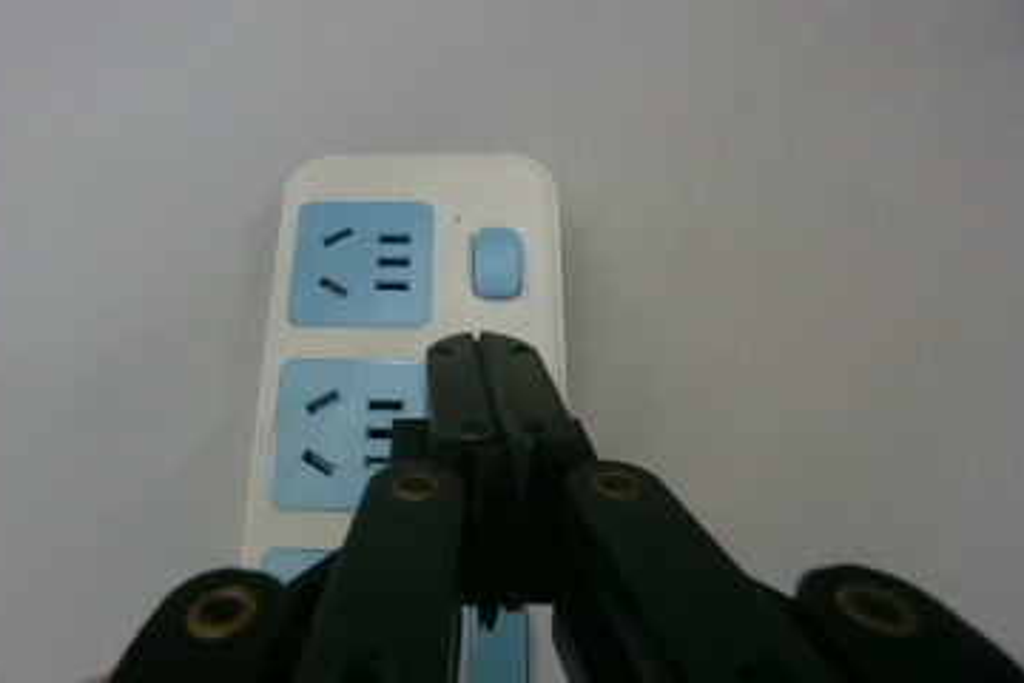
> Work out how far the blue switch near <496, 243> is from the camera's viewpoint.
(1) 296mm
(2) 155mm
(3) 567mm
2
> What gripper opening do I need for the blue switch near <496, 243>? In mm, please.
12mm.
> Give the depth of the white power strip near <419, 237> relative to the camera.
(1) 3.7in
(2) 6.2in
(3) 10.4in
2
